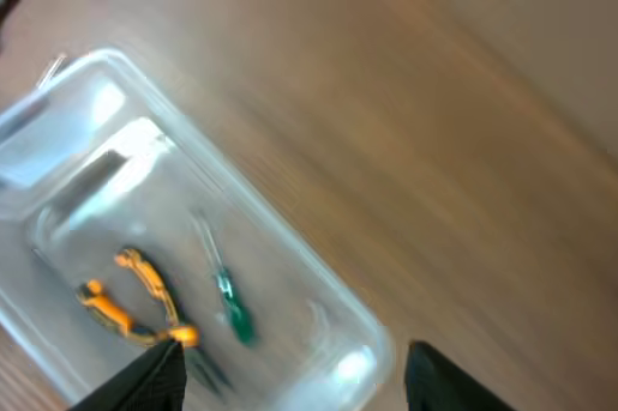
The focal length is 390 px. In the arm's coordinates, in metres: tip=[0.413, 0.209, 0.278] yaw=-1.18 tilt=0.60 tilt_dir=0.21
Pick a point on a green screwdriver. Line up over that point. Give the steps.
Green screwdriver: at (237, 312)
Going straight down, the gripper lands at: (260, 296)
Error right in the image ~ -0.022 m
Error up in the image ~ -0.015 m
Image right, in the arm's axes = (cos(yaw), sin(yaw)) = (cos(-1.18), sin(-1.18)) = (0.381, -0.925)
Image up, in the arm's axes = (-sin(yaw), cos(yaw)) = (0.925, 0.381)
Move = error right * image right + error up * image up = -0.022 * (0.381, -0.925) + (-0.015) * (0.925, 0.381) = (-0.022, 0.015) m
Goal = tip + move = (0.413, 0.209) + (-0.022, 0.015) = (0.391, 0.224) m
Distance to move = sqrt((-0.022)**2 + 0.015**2) = 0.027 m
Lined up to begin with (within 0.02 m)? 0.027 >= 0.02, so no
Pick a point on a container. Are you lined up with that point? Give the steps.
Container: at (88, 175)
Going straight down, the gripper lands at: (260, 296)
Error right in the image ~ -0.174 m
Error up in the image ~ 0.117 m
Image right, in the arm's axes = (cos(yaw), sin(yaw)) = (cos(-1.18), sin(-1.18)) = (0.381, -0.925)
Image up, in the arm's axes = (-sin(yaw), cos(yaw)) = (0.925, 0.381)
Move = error right * image right + error up * image up = -0.174 * (0.381, -0.925) + 0.117 * (0.925, 0.381) = (0.042, 0.206) m
Goal = tip + move = (0.413, 0.209) + (0.042, 0.206) = (0.455, 0.415) m
Distance to move = sqrt(0.042**2 + 0.206**2) = 0.210 m
Lined up (within 0.02 m)? 0.210 >= 0.02, so no
